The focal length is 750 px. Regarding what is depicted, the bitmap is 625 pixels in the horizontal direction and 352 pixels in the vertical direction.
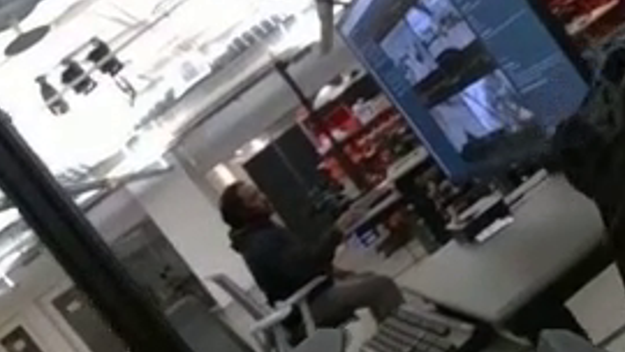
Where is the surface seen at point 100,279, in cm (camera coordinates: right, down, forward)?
(-18.0, 8.9, 65.4)

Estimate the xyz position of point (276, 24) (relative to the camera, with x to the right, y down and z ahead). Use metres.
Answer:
(-0.227, -1.009, 5.167)

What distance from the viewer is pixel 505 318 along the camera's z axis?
3.583 ft

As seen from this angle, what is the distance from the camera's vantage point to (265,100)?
5.17 m

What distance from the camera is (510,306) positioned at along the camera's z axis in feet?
3.62

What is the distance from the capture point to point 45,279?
15.306 ft

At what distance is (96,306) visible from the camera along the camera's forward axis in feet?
2.16

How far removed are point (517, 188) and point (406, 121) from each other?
0.29m

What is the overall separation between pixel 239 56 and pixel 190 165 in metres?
0.79

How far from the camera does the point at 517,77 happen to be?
1075 mm

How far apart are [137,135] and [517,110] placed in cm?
414.3

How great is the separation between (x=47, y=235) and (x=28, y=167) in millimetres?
59

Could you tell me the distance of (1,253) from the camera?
4.61 m

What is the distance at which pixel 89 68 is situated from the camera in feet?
16.24

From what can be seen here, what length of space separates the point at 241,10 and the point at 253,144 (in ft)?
2.91

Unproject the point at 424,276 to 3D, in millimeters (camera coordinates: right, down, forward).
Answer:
(239, 214, 1569)

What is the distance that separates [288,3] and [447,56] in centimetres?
409.2

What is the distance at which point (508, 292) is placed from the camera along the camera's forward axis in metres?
1.14
